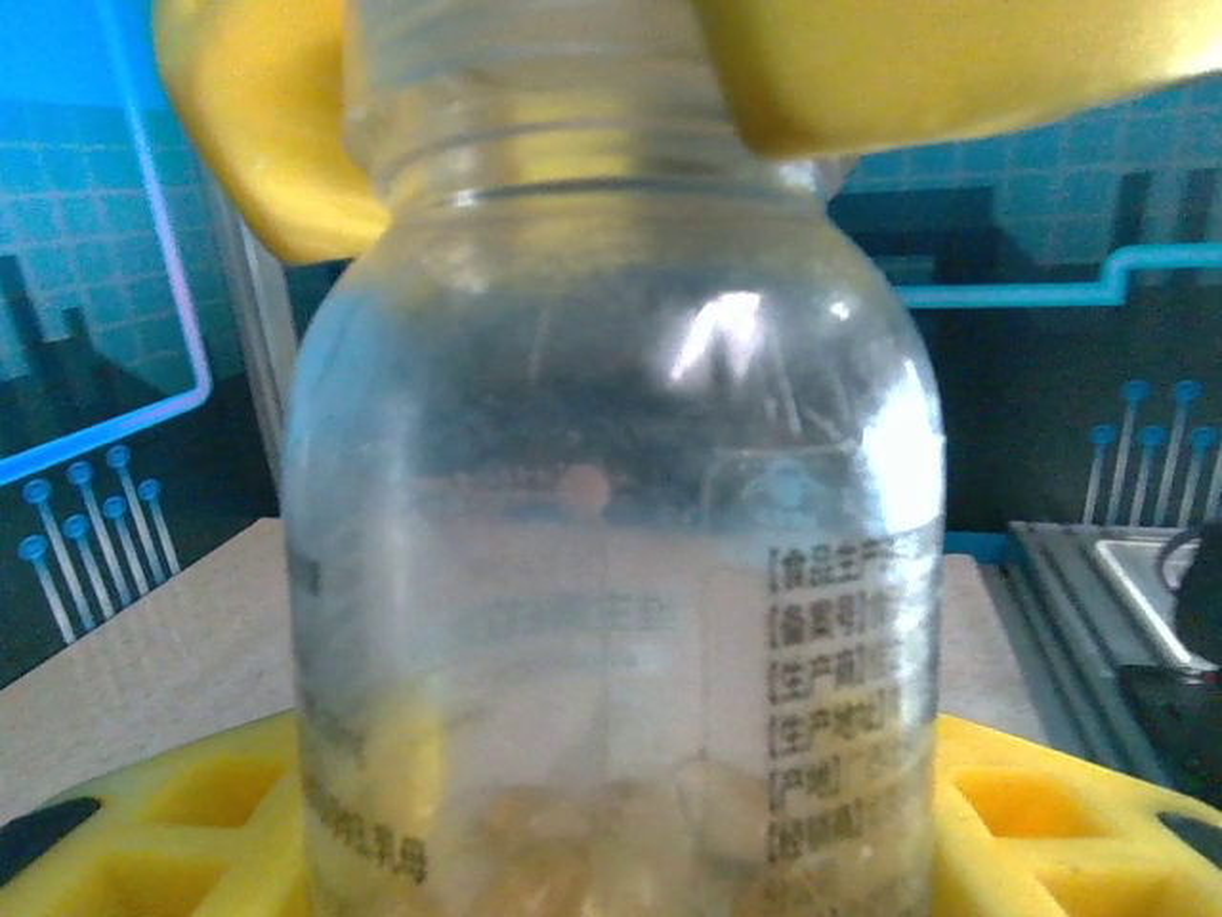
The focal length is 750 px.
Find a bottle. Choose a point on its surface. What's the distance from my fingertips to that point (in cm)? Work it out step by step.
Where the fingertips would meet: pixel (621, 730), depth ≈ 9.3 cm
Bottle: pixel (613, 463), depth ≈ 4.7 cm
Ahead = object depth - fingertip depth = 4.7 - 9.3 = -4.6 cm
Right of the fingertips ≈ -0.1 cm
Down from the fingertips ≈ -3.4 cm
Straight-line distance = sqrt(ahead^2 + right^2 + down^2) = sqrt((-4.6)^2 + (-0.1)^2 + (-3.4)^2) = 5.7 cm
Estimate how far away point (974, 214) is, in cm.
58.8
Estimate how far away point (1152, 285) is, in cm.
57.4
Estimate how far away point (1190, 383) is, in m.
0.590
